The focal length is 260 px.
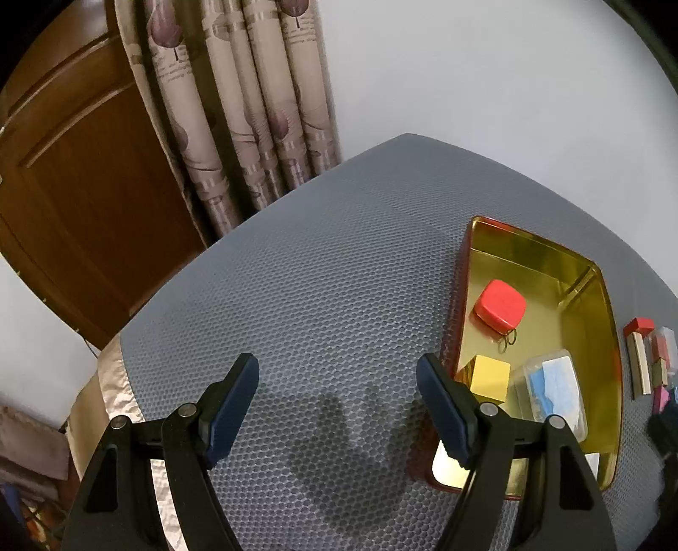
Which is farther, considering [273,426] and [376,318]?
[376,318]

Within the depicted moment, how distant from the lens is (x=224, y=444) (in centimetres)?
6.5

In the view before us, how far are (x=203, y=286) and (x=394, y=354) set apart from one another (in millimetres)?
181

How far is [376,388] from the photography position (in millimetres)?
177

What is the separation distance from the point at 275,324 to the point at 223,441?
0.143 metres

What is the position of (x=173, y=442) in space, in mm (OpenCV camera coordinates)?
(-45, 42, 51)

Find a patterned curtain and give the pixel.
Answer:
(237, 106)

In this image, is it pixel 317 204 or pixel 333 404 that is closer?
pixel 333 404

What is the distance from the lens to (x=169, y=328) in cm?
19.4

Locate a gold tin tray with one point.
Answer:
(610, 338)

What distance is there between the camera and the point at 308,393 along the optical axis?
17.2 centimetres

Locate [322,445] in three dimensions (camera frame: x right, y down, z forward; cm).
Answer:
(-1.0, 10.4, 15.0)

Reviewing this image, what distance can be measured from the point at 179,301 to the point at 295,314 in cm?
11.5

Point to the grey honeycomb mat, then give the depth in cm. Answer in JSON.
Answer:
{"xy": [317, 262], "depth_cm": 24.8}

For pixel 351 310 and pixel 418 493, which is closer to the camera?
pixel 418 493

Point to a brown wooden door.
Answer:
(76, 170)

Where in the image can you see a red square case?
[500,307]

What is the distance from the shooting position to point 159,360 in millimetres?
175

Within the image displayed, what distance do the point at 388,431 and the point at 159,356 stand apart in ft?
0.623

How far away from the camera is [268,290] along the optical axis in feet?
0.742

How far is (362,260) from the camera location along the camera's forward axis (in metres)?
0.254

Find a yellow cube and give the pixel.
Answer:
(489, 377)

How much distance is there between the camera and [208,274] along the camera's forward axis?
234mm
